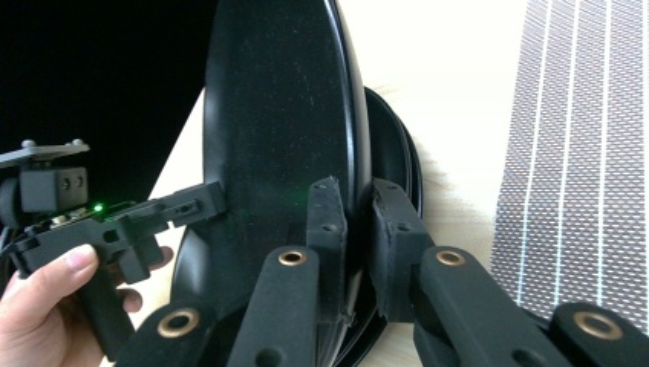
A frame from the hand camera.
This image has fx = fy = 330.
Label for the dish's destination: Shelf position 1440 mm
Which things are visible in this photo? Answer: The photo shows dark, round-edged dishes, a pale tabletop, a grey striped mat, black gripper jaws, and a hand holding a black device with a green light.
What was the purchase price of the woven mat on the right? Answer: The photo cannot show what the mat cost.
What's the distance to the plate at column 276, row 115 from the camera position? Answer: 18.7cm
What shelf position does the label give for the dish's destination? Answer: 1440 mm
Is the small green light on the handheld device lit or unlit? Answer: It is lit.
